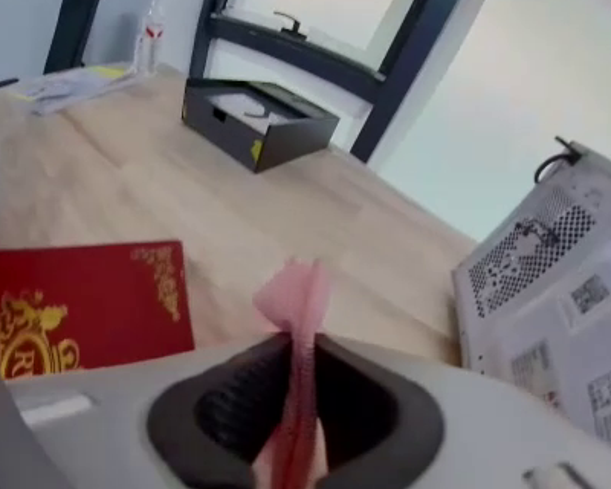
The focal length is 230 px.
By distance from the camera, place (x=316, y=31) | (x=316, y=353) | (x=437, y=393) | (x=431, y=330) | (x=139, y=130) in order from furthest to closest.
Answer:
(x=316, y=31) > (x=139, y=130) > (x=431, y=330) > (x=316, y=353) > (x=437, y=393)

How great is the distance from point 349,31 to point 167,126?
752mm

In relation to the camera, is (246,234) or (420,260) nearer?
(246,234)

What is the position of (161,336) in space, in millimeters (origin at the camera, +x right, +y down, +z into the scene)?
(-80, 53, 114)

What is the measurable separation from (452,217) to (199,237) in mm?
925

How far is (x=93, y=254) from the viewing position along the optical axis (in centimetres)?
12.5

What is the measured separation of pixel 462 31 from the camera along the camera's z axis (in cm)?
47.0

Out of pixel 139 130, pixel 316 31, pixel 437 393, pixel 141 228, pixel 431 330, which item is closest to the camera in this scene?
pixel 437 393

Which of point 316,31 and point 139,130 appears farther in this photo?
point 316,31

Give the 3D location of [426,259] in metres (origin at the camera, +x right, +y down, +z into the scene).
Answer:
(0.198, 0.026, 0.354)

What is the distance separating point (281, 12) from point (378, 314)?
1.099m

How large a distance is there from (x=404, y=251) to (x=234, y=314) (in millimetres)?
268

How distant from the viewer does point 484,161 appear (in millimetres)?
665

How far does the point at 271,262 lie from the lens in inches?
9.47

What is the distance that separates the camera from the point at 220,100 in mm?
335

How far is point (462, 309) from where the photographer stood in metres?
0.251

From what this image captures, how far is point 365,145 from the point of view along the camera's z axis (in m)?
0.753

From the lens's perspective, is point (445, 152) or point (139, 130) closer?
point (139, 130)

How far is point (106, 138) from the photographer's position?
0.856 feet

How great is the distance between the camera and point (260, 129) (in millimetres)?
299

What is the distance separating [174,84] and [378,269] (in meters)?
0.653

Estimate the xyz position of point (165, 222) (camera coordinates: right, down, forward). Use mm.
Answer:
(-147, -21, 219)

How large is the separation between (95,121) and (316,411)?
19.38 inches
